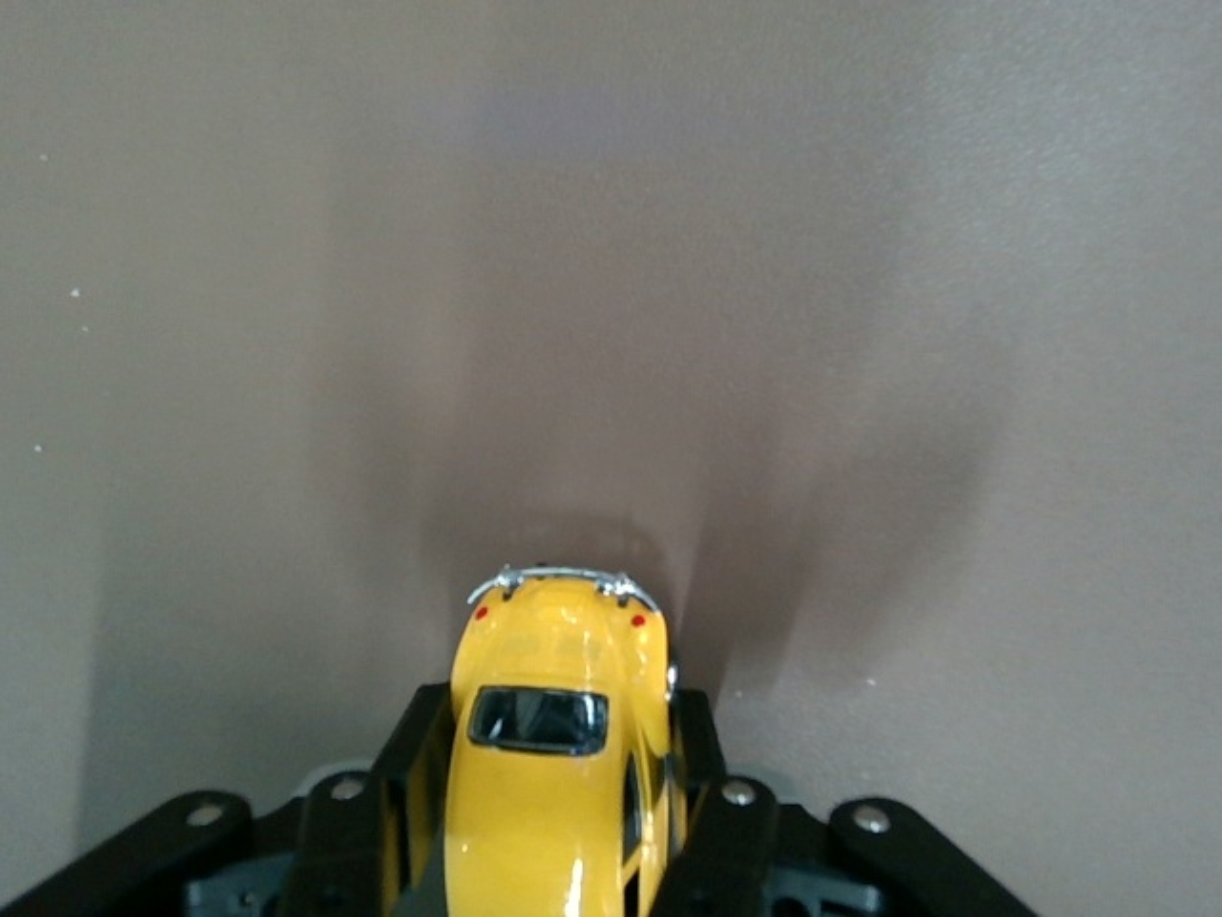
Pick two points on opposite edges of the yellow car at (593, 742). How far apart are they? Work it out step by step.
True span ≈ 4.0 cm
Edge pixels: (455, 742), (669, 742)
Apparent span = 669 - 455 = 214 px
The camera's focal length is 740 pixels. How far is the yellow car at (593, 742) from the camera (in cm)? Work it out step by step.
Distance from the camera = focal length · true span / apparent span = 740 · 4.0 / 214 = 13.8 cm
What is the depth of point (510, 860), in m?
0.13
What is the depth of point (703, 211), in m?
0.14
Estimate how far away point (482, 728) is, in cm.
13.6
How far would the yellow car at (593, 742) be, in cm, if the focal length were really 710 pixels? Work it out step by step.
Distance from the camera = focal length · true span / apparent span = 710 · 4.0 / 214 = 13.3 cm
